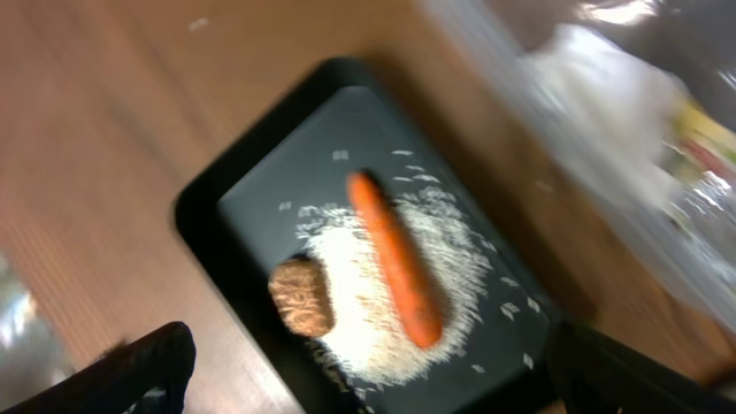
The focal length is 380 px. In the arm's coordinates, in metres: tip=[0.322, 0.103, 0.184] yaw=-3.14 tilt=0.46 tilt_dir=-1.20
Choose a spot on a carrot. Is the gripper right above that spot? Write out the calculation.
Carrot: pixel (405, 270)
Spot straight below the gripper: (412, 248)
Gap right in the image ≈ -0.004 m
Gap up in the image ≈ -0.015 m
Image right, in the arm's axes = (cos(yaw), sin(yaw)) = (cos(-3.14), sin(-3.14)) = (-1.000, -0.002)
Image up, in the arm's axes = (-sin(yaw), cos(yaw)) = (0.002, -1.000)
Move = gap right × image right + gap up × image up = -0.004 × (-1.000, -0.002) + (-0.015) × (0.002, -1.000) = (0.004, 0.015) m
New position = tip + move = (0.322, 0.103) + (0.004, 0.015) = (0.326, 0.118) m
Distance to move = √(0.004² + 0.015²) = 0.016 m
Lined up (within 0.02 m)? 0.016 < 0.02, so yes
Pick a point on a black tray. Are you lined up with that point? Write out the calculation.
Black tray: pixel (338, 115)
Spot straight below the gripper: (412, 248)
Gap right in the image ≈ -0.059 m
Gap up in the image ≈ 0.100 m
Image right, in the arm's axes = (cos(yaw), sin(yaw)) = (cos(-3.14), sin(-3.14)) = (-1.000, -0.002)
Image up, in the arm's axes = (-sin(yaw), cos(yaw)) = (0.002, -1.000)
Move = gap right × image right + gap up × image up = -0.059 × (-1.000, -0.002) + 0.100 × (0.002, -1.000) = (0.059, -0.100) m
New position = tip + move = (0.322, 0.103) + (0.059, -0.100) = (0.381, 0.003) m
Distance to move = √(0.059² + (-0.100)²) = 0.116 m
Lined up (within 0.02 m)? 0.116 ≥ 0.02, so no
